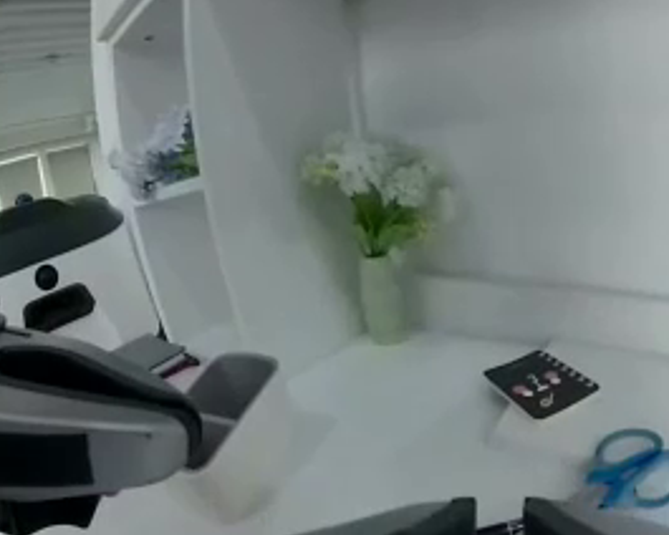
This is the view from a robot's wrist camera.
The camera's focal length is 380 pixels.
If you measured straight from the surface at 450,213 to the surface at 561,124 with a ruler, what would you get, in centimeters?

16.6 cm

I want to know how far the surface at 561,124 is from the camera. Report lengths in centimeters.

37.0 cm

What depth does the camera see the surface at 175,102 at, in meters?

0.648 m

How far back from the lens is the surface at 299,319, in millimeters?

515 mm

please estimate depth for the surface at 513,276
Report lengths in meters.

0.459 m

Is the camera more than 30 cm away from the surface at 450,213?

yep

